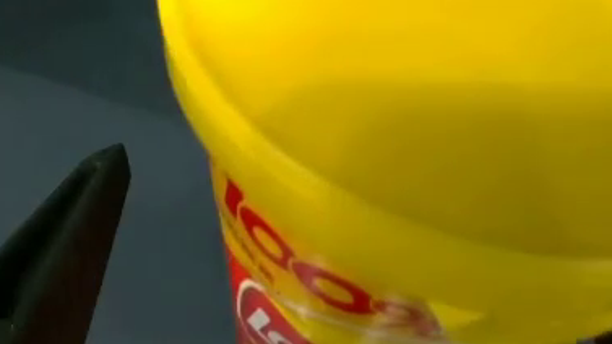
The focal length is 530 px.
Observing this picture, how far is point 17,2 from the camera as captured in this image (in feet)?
1.113

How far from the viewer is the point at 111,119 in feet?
0.956

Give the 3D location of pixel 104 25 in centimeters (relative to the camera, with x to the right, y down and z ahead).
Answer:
(-12.8, -9.3, 33.3)

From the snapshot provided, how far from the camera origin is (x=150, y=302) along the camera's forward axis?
0.765ft

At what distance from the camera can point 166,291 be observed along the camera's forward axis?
0.778ft

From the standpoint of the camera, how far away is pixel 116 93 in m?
0.302

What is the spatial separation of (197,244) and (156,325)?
42 mm

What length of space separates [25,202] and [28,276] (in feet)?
0.644

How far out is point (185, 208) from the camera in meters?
0.263

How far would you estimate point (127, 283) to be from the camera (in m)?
0.237

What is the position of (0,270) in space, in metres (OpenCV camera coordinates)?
(-0.048, 0.016, 0.082)

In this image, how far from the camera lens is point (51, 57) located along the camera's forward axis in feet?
1.032

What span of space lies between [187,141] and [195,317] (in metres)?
0.098

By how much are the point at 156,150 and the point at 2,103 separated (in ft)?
0.310

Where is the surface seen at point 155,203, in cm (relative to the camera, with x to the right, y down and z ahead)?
(-7.5, 1.6, 26.2)

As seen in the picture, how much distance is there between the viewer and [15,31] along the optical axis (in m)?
0.325
